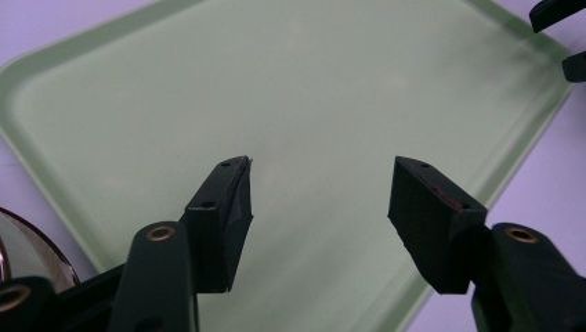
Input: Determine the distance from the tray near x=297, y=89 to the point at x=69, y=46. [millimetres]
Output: approx. 156 millimetres
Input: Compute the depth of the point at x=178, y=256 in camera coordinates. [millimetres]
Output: approx. 63 millimetres
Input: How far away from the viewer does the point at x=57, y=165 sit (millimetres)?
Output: approx. 171 millimetres
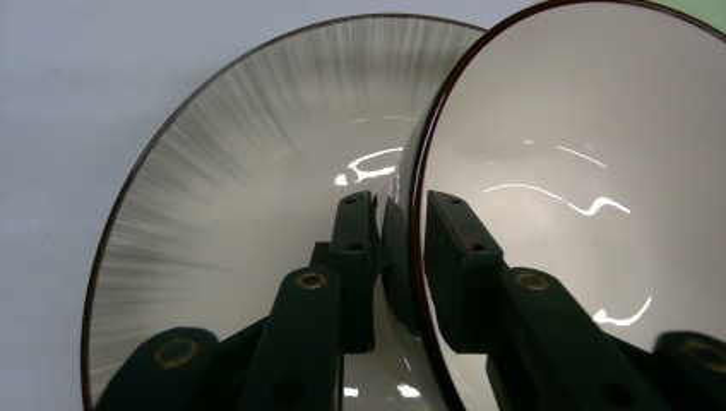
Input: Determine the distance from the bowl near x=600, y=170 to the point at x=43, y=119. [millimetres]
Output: approx. 189 millimetres
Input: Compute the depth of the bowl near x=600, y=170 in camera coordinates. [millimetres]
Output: approx. 127 millimetres
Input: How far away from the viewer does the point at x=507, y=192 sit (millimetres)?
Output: approx. 134 millimetres
